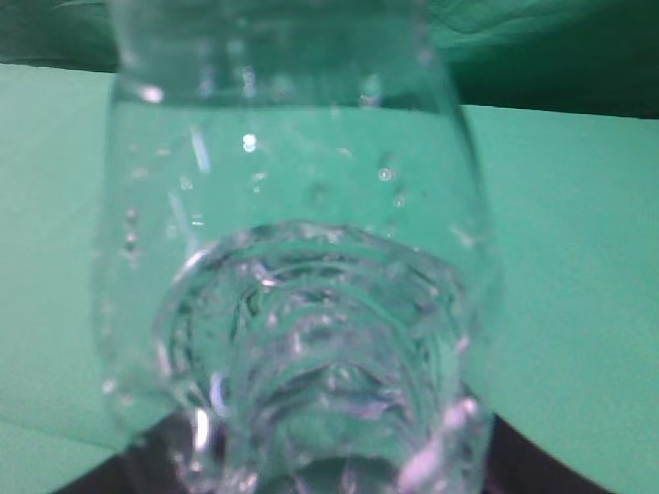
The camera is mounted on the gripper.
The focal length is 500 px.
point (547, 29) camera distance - 15.6 inches
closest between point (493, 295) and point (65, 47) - point (493, 295)
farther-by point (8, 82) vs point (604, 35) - 3.0 inches
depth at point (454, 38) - 16.4 inches
